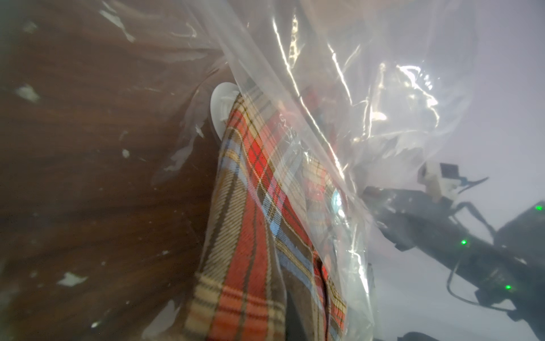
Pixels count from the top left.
How much depth separates point (x=184, y=105) from point (x=433, y=320) in centimeters?
41.3 cm
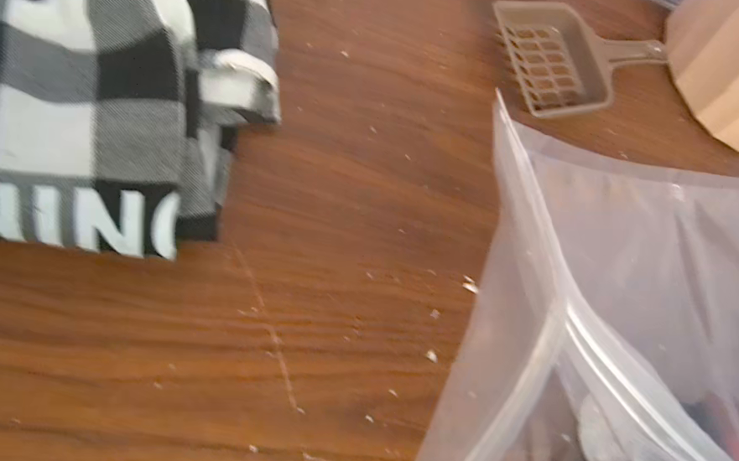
How much depth separates point (x=195, y=2) from point (x=489, y=24) in centimeters?
15.7 cm
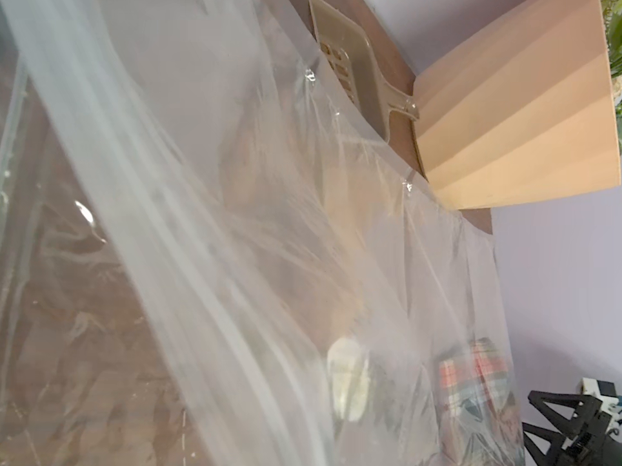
How much depth separates point (x=370, y=120) from point (x=471, y=90) in centimeters?
6.1 cm
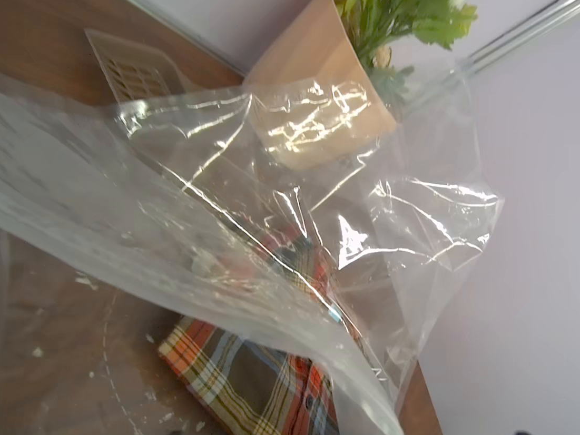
How much depth separates point (x=50, y=120) from point (x=560, y=322) in centimeters?
27.0 cm
